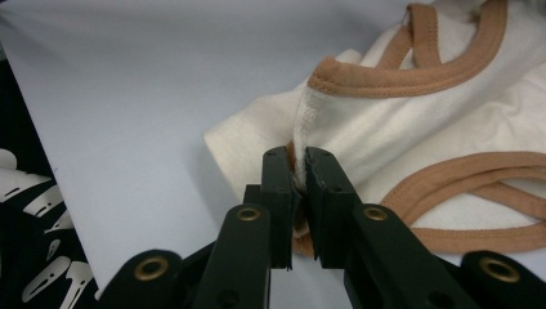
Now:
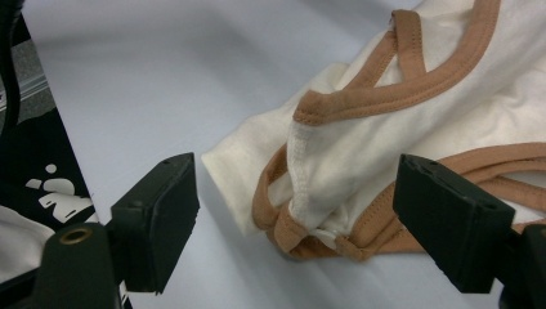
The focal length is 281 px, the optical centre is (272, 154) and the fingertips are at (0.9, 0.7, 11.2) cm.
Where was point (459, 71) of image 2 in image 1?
[477, 64]
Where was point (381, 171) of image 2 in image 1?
[394, 158]
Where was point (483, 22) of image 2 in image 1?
[495, 22]
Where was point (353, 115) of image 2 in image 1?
[371, 94]
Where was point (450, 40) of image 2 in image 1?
[464, 36]
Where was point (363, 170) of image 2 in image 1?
[375, 153]
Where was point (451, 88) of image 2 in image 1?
[470, 79]
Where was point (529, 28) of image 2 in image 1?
[534, 33]
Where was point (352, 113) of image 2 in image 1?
[370, 93]
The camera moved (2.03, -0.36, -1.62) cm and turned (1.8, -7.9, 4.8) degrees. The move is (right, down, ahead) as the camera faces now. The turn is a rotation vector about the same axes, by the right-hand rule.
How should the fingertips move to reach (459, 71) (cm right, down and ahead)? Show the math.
Same point in image 1: (477, 64)
Lens distortion: small
Without the rotation = (477, 64) rotated by (-1.8, 7.9, -4.8) degrees = (531, 43)
Shift in x = 531 - 459 = 72 px
Pixels from centre = 531 - 272 = 259 px
Depth = (focal length · move right - pixels from centre · move ahead) / shift = (281 · 2.03 - 259 · (-1.62)) / 72 = (570.43 - (-419.58)) / 72 = 990.01 / 72 = 13.8 cm
Right of the camera = (x - centre x) · depth / focal length = (459 - 272) · 13.8 / 281 = 9.2 cm
Down from the camera = (y - centre y) · depth / focal length = (71 - 154) · 13.8 / 281 = -4.1 cm
From the fingertips = (right, down, depth) - fingertips = (9.2, -4.1, 13.8) - (0.9, 0.7, 11.2) = (8.3, -4.8, 2.6) cm
Is that point where the fingertips would close? no
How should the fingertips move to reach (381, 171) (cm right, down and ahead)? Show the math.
Same point in image 1: (394, 158)
Lens distortion: small
Without the rotation = (394, 158) rotated by (-1.8, 7.9, -4.8) degrees = (444, 155)
Shift in x = 444 - 381 = 63 px
Pixels from centre = 444 - 272 = 172 px
Depth = (focal length · move right - pixels from centre · move ahead) / shift = (281 · 2.03 - 172 · (-1.62)) / 63 = (570.43 - (-278.64)) / 63 = 849.07 / 63 = 13.5 cm
Right of the camera = (x - centre x) · depth / focal length = (381 - 272) · 13.5 / 281 = 5.2 cm
Down from the camera = (y - centre y) · depth / focal length = (171 - 154) · 13.5 / 281 = 0.8 cm
From the fingertips = (right, down, depth) - fingertips = (5.2, 0.8, 13.5) - (0.9, 0.7, 11.2) = (4.3, 0.1, 2.3) cm
Is that point where the fingertips would close? no
